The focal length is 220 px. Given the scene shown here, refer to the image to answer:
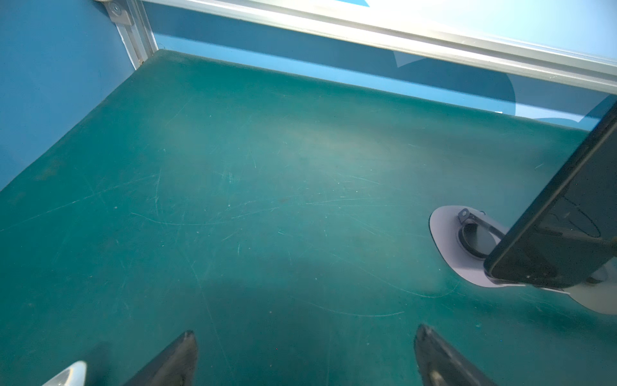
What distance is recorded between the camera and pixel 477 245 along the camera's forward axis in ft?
0.659

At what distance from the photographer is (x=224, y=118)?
0.865ft

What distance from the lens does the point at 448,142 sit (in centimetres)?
30.6

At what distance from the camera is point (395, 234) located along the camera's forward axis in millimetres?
204

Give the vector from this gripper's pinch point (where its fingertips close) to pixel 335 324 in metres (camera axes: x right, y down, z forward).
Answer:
(0.023, 0.022, 0.059)

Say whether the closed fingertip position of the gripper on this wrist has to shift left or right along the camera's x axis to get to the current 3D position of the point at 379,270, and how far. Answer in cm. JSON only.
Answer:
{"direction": "right", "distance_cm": 6.4}

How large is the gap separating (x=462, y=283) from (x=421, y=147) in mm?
175

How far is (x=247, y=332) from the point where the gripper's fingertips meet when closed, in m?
0.065

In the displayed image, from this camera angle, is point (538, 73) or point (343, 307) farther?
point (538, 73)

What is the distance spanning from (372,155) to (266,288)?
0.193 m

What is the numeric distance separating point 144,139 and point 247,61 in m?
0.210

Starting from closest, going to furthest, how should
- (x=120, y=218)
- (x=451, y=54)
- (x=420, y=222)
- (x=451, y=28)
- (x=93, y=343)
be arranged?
1. (x=93, y=343)
2. (x=120, y=218)
3. (x=420, y=222)
4. (x=451, y=54)
5. (x=451, y=28)

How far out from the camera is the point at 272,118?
27.8cm

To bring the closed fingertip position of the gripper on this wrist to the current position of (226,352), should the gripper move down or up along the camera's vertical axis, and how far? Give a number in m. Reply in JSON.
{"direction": "down", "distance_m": 0.030}

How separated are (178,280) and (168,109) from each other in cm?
20.5

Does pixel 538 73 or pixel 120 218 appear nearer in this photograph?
pixel 120 218

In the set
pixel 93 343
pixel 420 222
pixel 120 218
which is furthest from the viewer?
pixel 420 222

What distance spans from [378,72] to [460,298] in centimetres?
32.2

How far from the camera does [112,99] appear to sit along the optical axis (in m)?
0.257

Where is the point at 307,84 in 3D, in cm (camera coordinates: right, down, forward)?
(0.5, -19.1, 34.1)

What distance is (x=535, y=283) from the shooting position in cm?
15.0

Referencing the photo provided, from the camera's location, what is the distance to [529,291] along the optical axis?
0.622 ft

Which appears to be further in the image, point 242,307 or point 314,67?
point 314,67

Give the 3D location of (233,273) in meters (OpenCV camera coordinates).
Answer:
(-0.053, 0.042, 0.163)

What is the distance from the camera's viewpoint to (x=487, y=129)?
344 mm

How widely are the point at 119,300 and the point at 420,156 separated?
1.073 feet

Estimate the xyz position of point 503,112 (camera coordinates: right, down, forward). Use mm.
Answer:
(348, -165, 375)
